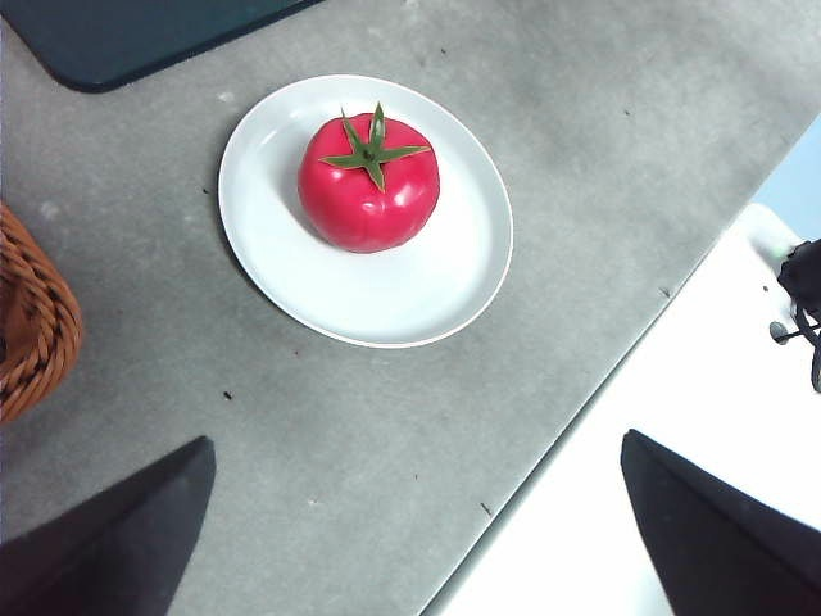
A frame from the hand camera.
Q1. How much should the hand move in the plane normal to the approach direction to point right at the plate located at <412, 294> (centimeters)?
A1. Left by 0.6 centimeters, down by 4.8 centimeters.

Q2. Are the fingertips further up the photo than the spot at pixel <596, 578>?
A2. Yes.

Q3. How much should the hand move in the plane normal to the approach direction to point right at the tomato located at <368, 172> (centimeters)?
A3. Left by 2.8 centimeters, up by 3.1 centimeters.

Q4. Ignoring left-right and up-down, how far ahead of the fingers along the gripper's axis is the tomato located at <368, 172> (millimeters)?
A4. 204 millimeters.

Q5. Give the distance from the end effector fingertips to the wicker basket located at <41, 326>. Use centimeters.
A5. 18.9 centimeters.

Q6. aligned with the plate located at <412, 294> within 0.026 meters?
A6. No.

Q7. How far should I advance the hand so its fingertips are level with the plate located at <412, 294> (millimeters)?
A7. 239 millimeters.

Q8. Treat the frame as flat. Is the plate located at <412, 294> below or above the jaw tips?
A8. Above.

